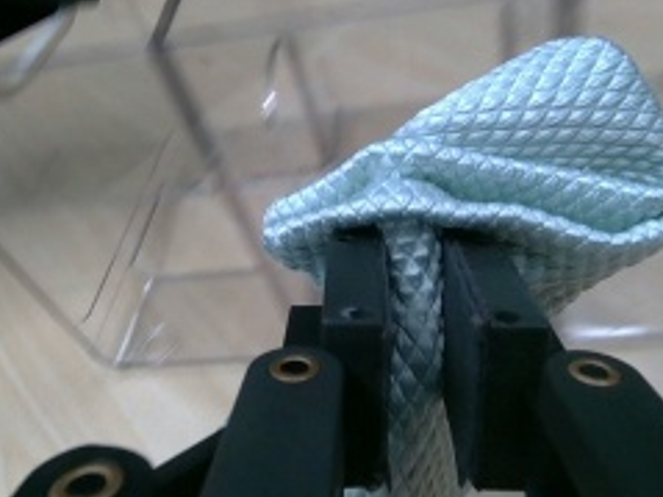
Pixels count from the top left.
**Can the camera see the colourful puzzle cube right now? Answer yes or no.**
no

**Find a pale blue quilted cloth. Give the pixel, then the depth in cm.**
511,156, 10.0 centimetres

